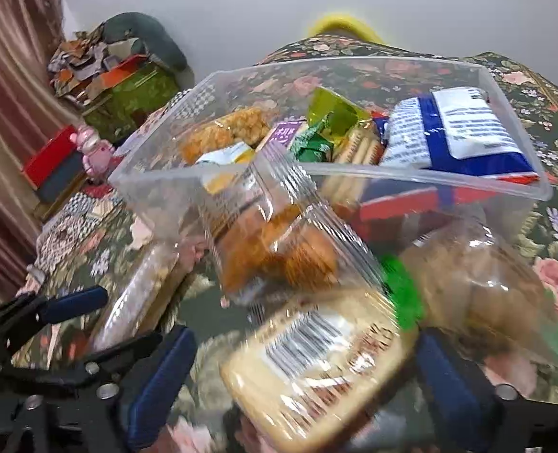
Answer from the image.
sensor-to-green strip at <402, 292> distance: 10.6 cm
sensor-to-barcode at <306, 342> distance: 10.9 cm
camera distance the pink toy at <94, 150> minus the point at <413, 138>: 74.8 cm
